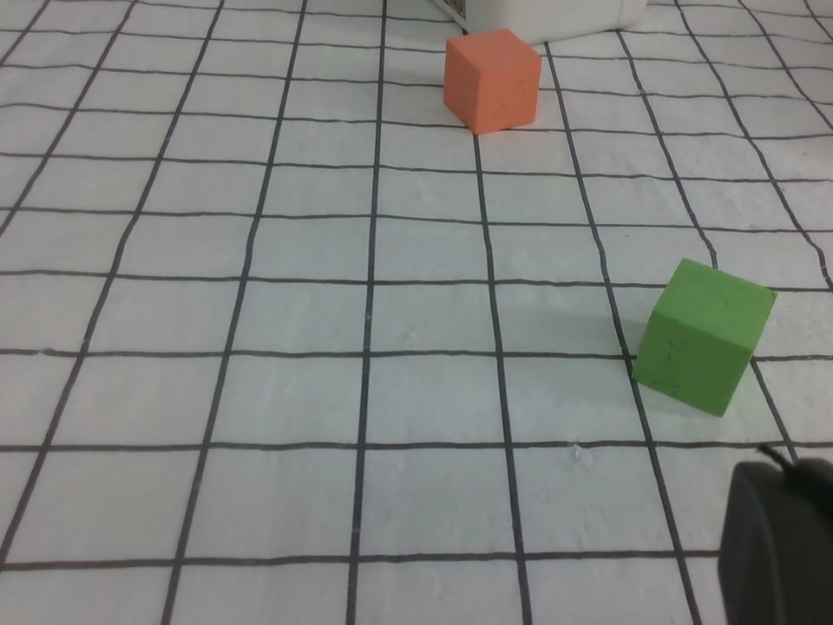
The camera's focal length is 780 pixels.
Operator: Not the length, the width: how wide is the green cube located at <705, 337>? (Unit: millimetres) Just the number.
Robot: 37
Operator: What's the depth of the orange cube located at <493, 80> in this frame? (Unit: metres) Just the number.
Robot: 0.41
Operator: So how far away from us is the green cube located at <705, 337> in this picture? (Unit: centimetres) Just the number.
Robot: 28
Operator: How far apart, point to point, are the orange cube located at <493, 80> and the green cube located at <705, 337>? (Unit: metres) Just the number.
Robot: 0.20
